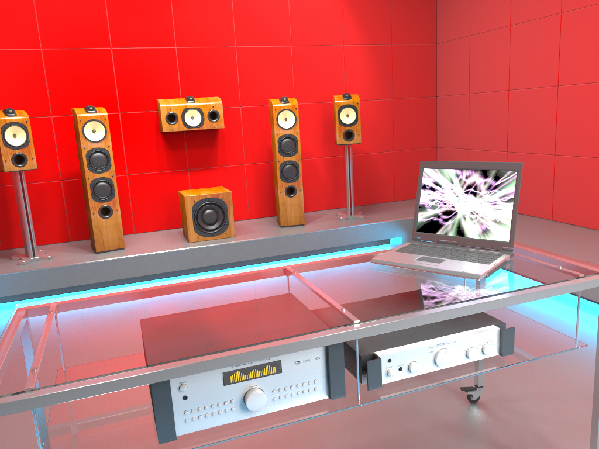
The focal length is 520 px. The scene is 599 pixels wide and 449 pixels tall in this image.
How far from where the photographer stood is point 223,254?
3.86m

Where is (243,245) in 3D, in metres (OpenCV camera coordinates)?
(-0.42, 0.16, 3.90)

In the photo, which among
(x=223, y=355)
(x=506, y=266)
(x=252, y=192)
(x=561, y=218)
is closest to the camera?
(x=223, y=355)

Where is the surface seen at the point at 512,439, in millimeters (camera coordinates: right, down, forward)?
(744, 753, 1816)

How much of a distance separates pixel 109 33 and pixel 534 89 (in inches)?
131

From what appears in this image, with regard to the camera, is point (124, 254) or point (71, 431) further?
point (124, 254)

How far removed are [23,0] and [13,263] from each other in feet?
6.32

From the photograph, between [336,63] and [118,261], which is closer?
[118,261]

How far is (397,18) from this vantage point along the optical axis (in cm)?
486

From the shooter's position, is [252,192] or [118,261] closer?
[118,261]

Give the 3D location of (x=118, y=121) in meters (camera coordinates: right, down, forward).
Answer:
(-1.46, -0.83, 4.18)

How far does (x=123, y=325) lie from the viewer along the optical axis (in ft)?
4.01

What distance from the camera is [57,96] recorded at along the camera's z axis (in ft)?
13.1

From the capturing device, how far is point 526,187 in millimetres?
4177

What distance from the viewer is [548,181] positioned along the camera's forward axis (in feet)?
13.0

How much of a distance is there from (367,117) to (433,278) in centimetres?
370

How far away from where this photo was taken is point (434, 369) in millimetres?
1318

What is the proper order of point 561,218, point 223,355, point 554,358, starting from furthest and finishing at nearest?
point 561,218 > point 554,358 > point 223,355

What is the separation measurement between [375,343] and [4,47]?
3.80m

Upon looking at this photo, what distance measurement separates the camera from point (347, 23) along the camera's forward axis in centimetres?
470

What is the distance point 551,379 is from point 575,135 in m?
2.16

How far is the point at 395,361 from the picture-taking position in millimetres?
1272

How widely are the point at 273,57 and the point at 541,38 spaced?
84.1 inches
